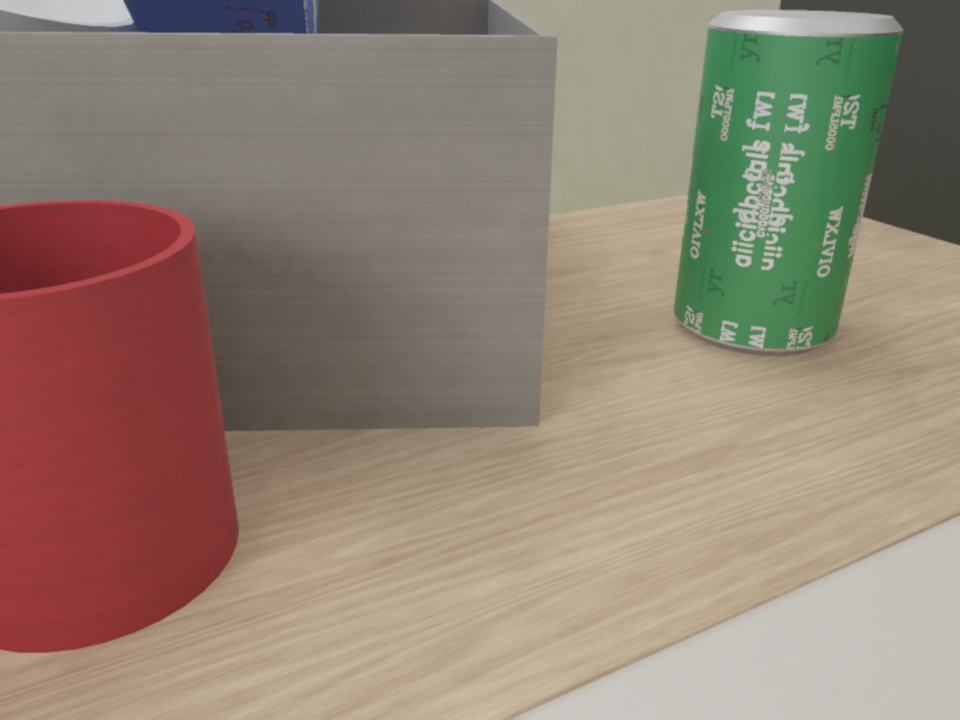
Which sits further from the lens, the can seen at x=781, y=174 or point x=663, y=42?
Point x=663, y=42.
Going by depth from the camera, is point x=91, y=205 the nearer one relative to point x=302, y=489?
Yes.
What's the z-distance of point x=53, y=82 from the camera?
About 21.6 cm.
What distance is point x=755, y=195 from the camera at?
About 29.3 cm.
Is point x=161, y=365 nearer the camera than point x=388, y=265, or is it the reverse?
Point x=161, y=365.
